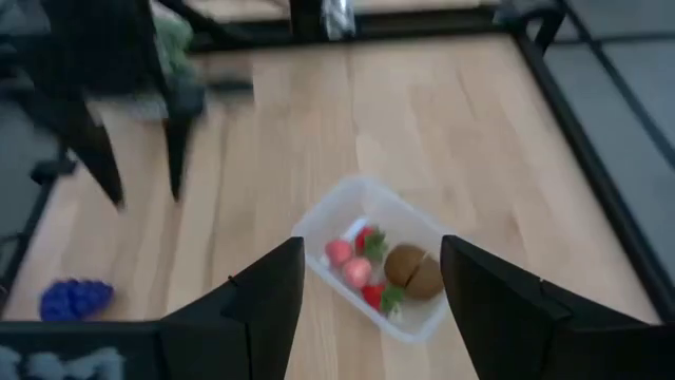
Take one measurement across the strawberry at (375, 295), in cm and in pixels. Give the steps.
Real size ≈ 4.0 cm
Edge pixels: (362, 292), (398, 302)
Apparent size = sqrt((398 - 362)^2 + (302 - 292)^2) = 37 px
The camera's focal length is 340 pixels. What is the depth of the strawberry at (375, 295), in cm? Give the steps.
Depth = focal length * real size / apparent size = 340 * 4.0 / 37 = 36.8 cm
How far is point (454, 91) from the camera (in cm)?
54.2
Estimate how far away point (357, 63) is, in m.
0.580
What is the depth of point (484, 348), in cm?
8.0
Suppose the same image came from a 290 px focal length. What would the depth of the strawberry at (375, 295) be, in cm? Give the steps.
Depth = focal length * real size / apparent size = 290 * 4.0 / 37 = 31.4 cm
